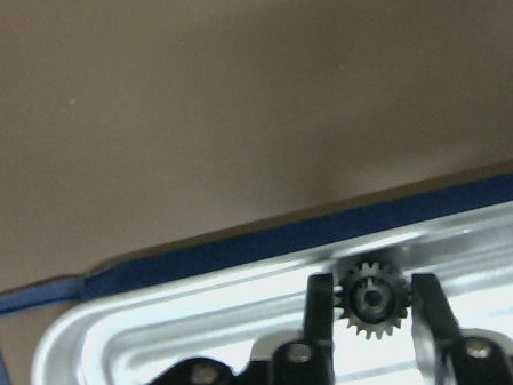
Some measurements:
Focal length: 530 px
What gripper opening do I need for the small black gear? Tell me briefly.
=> Something like 1.8 cm.
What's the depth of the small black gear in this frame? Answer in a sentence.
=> It's about 15.5 cm away.
